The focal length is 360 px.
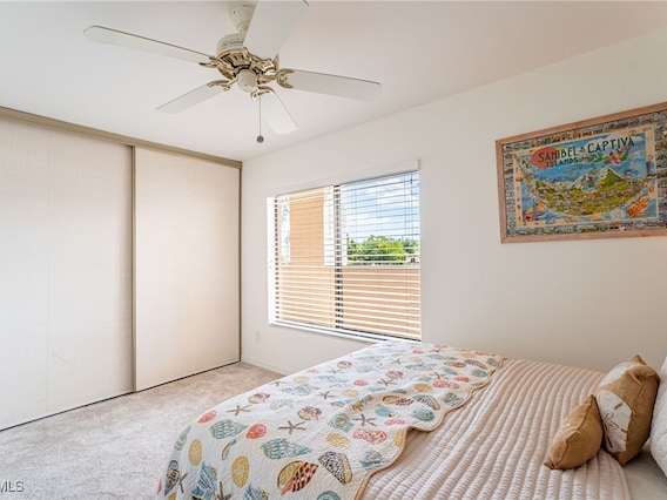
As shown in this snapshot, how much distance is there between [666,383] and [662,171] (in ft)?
4.41

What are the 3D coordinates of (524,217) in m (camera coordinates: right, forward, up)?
(1.23, 2.36, 0.21)

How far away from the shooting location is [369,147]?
10.3 ft

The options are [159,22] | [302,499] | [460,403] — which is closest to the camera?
[302,499]

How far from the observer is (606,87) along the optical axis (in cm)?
210

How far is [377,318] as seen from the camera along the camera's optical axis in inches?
126

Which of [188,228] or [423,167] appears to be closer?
[423,167]

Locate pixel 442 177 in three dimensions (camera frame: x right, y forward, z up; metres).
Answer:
(0.81, 2.71, 0.54)

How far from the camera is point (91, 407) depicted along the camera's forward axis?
2.94m

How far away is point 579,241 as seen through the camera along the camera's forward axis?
2.19 m

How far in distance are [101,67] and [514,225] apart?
2766 millimetres

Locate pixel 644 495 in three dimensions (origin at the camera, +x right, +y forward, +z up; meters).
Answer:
(0.78, 0.93, -0.62)

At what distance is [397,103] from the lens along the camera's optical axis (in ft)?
9.08

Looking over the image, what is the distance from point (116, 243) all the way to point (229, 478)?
2.85m

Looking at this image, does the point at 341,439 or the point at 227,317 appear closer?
the point at 341,439

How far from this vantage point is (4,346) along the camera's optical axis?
2581 millimetres

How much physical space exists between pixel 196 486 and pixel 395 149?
2600 mm

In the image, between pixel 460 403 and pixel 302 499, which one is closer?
pixel 302 499

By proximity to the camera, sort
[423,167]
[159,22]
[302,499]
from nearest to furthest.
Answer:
[302,499] < [159,22] < [423,167]

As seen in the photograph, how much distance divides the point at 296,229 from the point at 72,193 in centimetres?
207

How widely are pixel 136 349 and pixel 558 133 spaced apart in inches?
149

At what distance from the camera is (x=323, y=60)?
6.89 feet

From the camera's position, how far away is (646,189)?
198cm
